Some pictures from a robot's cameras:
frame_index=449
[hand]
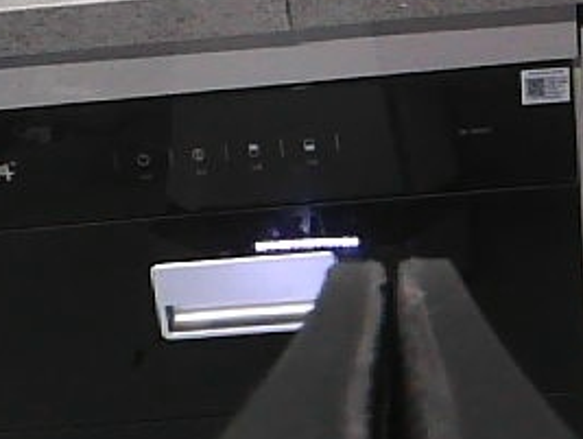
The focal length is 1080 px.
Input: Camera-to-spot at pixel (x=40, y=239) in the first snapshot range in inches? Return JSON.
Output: {"estimate_in": 38.0}
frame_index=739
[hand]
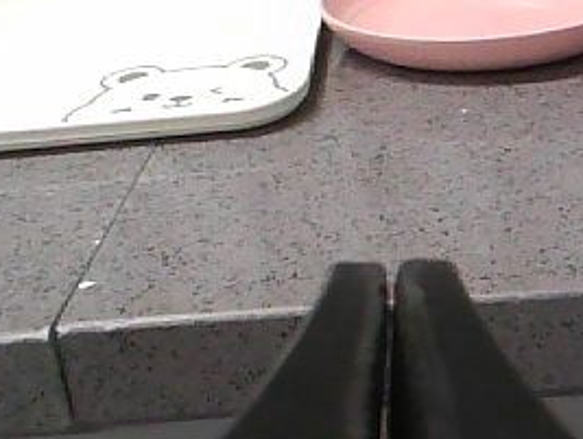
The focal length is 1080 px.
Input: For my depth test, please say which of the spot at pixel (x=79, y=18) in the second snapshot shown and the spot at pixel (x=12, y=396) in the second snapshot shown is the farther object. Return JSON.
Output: {"estimate": "spot at pixel (x=79, y=18) in the second snapshot shown"}
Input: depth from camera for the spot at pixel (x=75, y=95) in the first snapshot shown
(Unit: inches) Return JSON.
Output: {"estimate_in": 35.7}
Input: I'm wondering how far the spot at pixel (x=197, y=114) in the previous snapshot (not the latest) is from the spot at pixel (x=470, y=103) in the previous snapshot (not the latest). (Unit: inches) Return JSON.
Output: {"estimate_in": 8.9}
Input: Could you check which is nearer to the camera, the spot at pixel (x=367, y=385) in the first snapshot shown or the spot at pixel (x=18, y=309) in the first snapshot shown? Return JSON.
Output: {"estimate": "spot at pixel (x=367, y=385) in the first snapshot shown"}
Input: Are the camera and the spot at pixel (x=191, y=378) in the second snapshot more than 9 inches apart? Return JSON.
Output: {"estimate": true}
